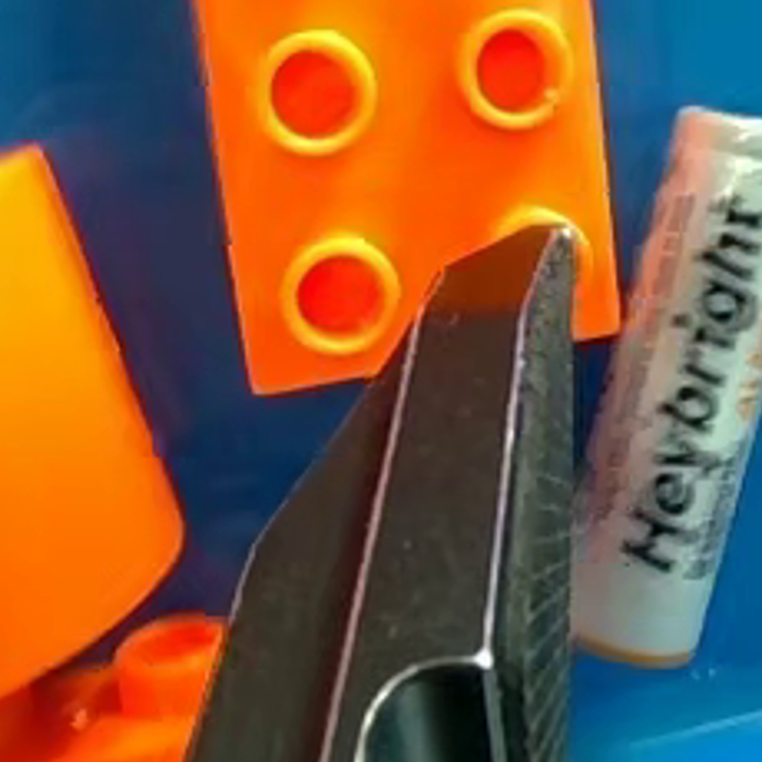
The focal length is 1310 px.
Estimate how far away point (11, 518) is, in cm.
8.2
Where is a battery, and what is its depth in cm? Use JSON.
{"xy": [733, 210], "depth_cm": 11.2}
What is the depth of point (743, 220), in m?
0.11
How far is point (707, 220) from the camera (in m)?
0.11
